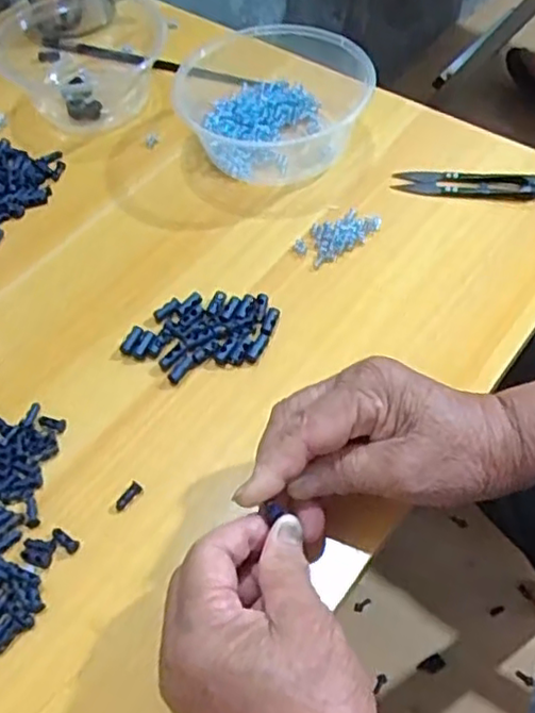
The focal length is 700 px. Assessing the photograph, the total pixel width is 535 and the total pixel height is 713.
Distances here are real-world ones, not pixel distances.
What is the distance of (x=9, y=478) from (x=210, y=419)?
115 millimetres

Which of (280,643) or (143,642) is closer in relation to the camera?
(280,643)

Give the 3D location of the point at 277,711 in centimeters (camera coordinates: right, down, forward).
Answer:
(0.4, 13.0, 26.0)

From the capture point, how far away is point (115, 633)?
34.4 centimetres

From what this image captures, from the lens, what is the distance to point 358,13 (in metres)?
1.135

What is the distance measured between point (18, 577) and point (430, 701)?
1.876ft

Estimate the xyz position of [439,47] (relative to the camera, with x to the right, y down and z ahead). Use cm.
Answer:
(33.1, -59.4, 131.7)

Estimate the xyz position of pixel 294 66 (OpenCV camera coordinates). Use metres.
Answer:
(0.023, -0.248, 0.587)

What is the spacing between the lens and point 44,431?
15.97 inches

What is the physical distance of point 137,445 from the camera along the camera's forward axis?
399 millimetres

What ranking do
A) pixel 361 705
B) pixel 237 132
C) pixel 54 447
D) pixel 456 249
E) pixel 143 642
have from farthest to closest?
pixel 237 132 > pixel 456 249 > pixel 54 447 > pixel 143 642 > pixel 361 705

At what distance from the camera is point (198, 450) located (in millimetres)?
394

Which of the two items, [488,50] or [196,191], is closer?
[196,191]

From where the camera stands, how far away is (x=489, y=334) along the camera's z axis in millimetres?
444

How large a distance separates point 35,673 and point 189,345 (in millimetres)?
193

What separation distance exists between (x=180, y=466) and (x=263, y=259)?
161mm

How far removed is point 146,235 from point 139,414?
14.2cm

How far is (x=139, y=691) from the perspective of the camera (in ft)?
1.074

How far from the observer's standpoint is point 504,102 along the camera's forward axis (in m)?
1.288

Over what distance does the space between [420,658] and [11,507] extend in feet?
1.858

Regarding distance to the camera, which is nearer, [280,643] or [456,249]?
[280,643]

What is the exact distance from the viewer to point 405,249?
47.6cm

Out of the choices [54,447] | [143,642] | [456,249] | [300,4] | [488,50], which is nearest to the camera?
[143,642]
